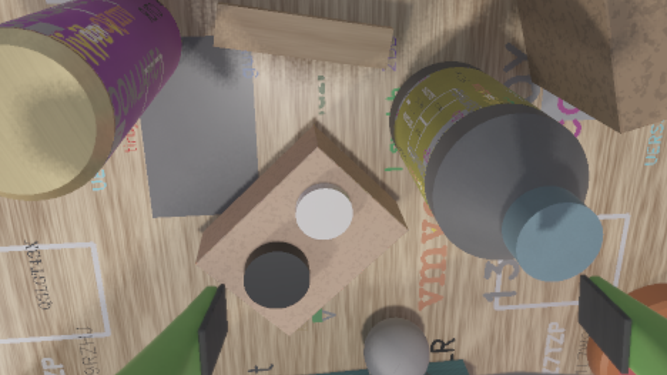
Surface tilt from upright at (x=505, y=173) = 35 deg
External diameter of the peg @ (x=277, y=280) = 3.4 centimetres
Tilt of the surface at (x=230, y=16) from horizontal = 0 deg
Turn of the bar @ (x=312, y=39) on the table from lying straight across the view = 9 deg
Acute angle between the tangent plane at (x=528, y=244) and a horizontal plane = 0 deg
